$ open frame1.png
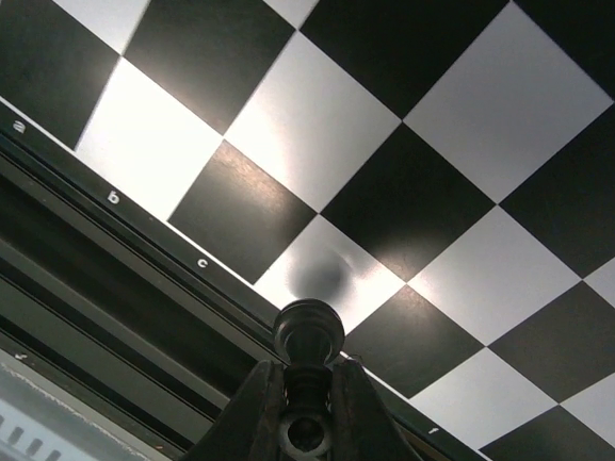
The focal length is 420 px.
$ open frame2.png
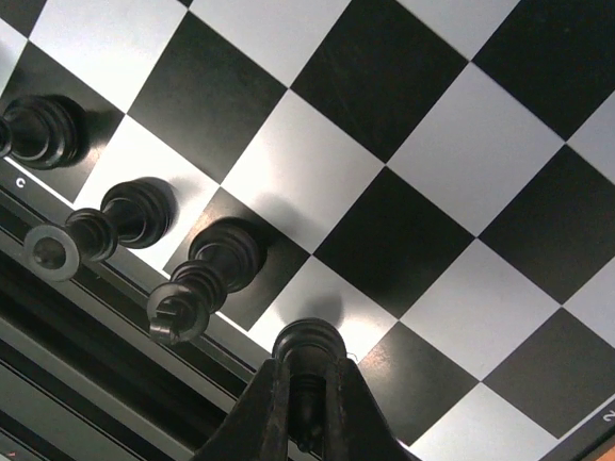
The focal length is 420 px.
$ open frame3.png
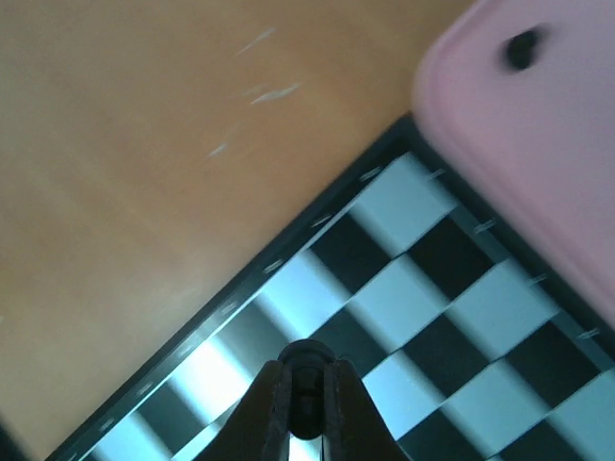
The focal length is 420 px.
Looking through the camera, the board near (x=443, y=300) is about 188 millimetres away.
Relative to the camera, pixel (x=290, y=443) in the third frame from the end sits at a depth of 82 millimetres.
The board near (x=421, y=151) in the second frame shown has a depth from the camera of 108 millimetres.
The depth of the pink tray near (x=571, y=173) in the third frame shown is 188 millimetres.
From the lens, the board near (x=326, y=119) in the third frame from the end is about 101 millimetres away.
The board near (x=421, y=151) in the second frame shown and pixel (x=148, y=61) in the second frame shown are 75 millimetres apart.
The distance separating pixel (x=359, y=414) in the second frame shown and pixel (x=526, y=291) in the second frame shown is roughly 72 millimetres.
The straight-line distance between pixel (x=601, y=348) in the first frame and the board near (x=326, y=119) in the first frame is 99 millimetres.
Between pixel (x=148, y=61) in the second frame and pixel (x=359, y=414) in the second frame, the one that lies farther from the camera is pixel (x=148, y=61) in the second frame.
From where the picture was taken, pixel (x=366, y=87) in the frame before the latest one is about 105 millimetres away.
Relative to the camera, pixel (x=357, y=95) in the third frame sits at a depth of 207 millimetres.
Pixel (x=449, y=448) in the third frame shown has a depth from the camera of 189 millimetres.
